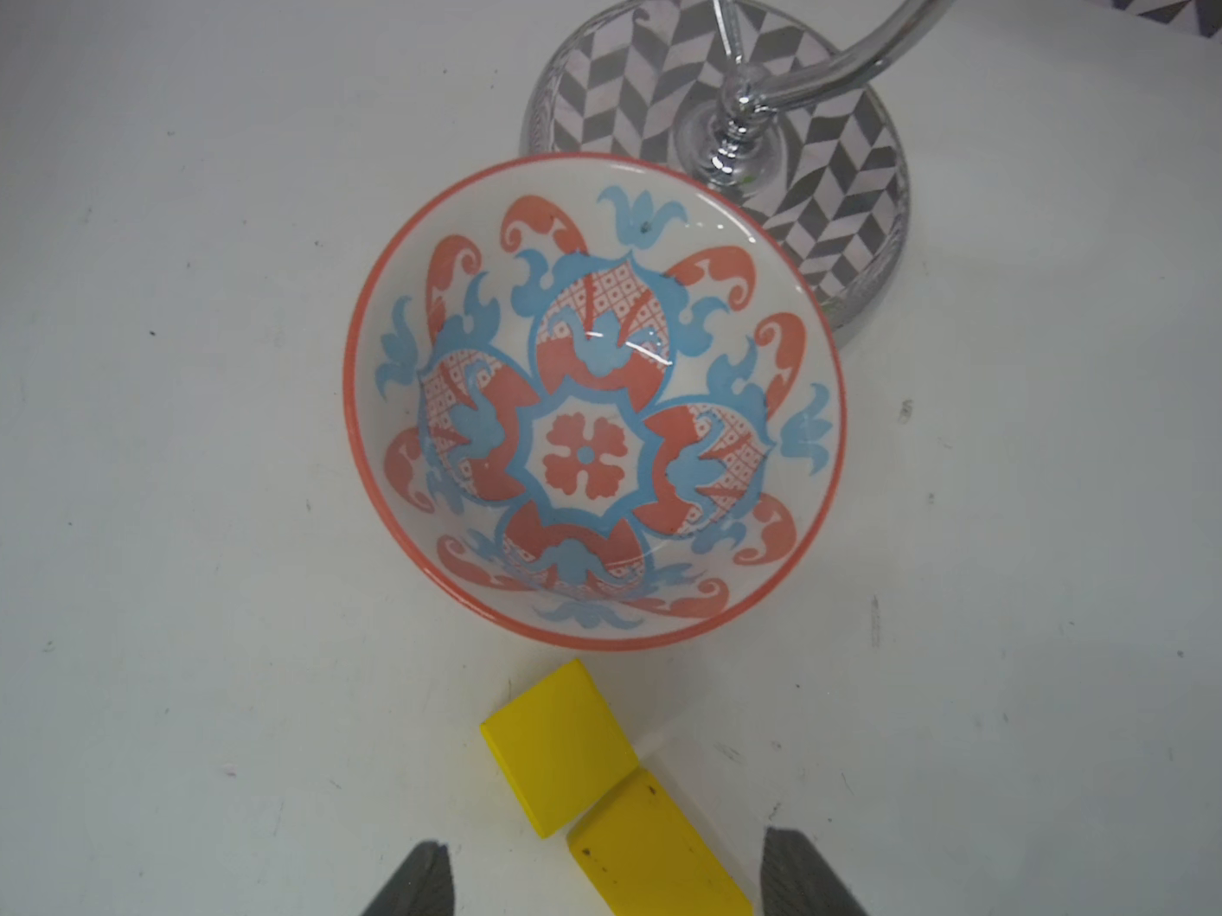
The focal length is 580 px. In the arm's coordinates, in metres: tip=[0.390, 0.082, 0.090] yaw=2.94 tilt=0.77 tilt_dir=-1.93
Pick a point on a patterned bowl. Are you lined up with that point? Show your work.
Patterned bowl: pixel (595, 396)
Going straight down, the gripper lands at: (552, 816)
Error right in the picture: about 0.013 m
Error up in the picture: about 0.116 m
Picture right, in the arm's axes = (cos(yaw), sin(yaw)) = (cos(2.94), sin(2.94)) = (-0.980, 0.200)
Picture up, in the arm's axes = (-sin(yaw), cos(yaw)) = (-0.200, -0.980)
Move = error right * picture right + error up * picture up = 0.013 * (-0.980, 0.200) + 0.116 * (-0.200, -0.980) = (-0.036, -0.111) m
Target = tip + move = (0.390, 0.082) + (-0.036, -0.111) = (0.354, -0.029) m
Distance to move = sqrt((-0.036)^2 + (-0.111)^2) = 0.117 m
Lined up (within 0.02 m)? 0.117 >= 0.02, so no
